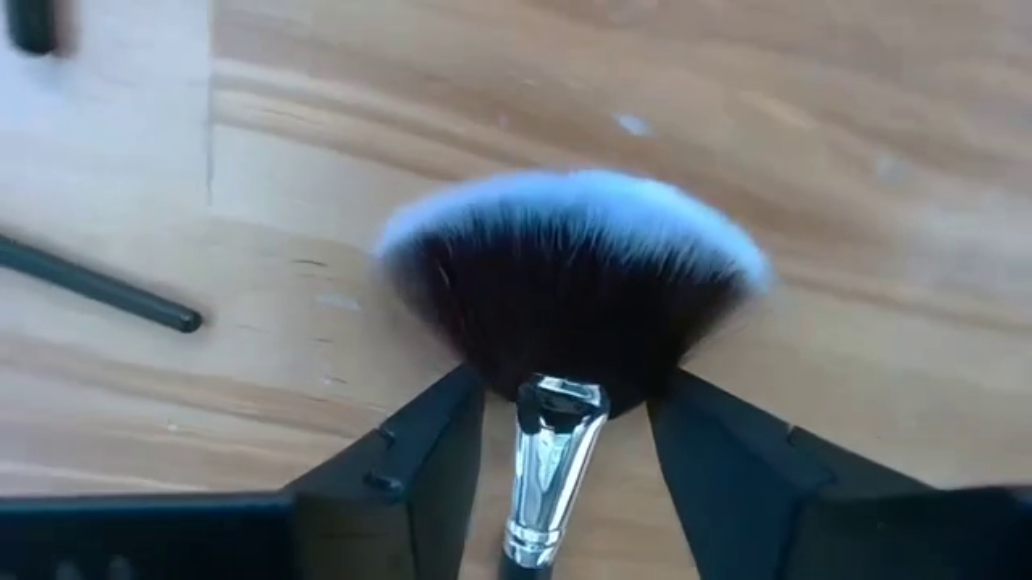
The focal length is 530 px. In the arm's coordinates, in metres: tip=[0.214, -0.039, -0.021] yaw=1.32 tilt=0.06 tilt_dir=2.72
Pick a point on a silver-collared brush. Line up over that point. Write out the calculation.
Silver-collared brush: at (571, 273)
Where the gripper would land: (577, 381)
Error right in the image ≈ -0.003 m
Error up in the image ≈ 0.027 m
Image right, in the arm's axes = (cos(yaw), sin(yaw)) = (cos(1.32), sin(1.32)) = (0.248, 0.969)
Image up, in the arm's axes = (-sin(yaw), cos(yaw)) = (-0.969, 0.248)
Move = error right × image right + error up × image up = -0.003 × (0.248, 0.969) + 0.027 × (-0.969, 0.248) = (-0.027, 0.004) m
New position = tip + move = (0.214, -0.039) + (-0.027, 0.004) = (0.187, -0.035) m
Distance to move = √((-0.027)² + 0.004²) = 0.027 m
Already lined up (within 0.02 m)? 0.027 ≥ 0.02, so no
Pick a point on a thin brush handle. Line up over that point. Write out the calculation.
Thin brush handle: at (23, 258)
Where the gripper would land: (577, 381)
Error right in the image ≈ -0.097 m
Error up in the image ≈ 0.029 m
Image right, in the arm's axes = (cos(yaw), sin(yaw)) = (cos(1.32), sin(1.32)) = (0.248, 0.969)
Image up, in the arm's axes = (-sin(yaw), cos(yaw)) = (-0.969, 0.248)
Move = error right × image right + error up × image up = -0.097 × (0.248, 0.969) + 0.029 × (-0.969, 0.248) = (-0.052, -0.087) m
New position = tip + move = (0.214, -0.039) + (-0.052, -0.087) = (0.162, -0.126) m
Distance to move = √((-0.052)² + (-0.087)²) = 0.101 m
Already lined up (within 0.02 m)? 0.101 ≥ 0.02, so no
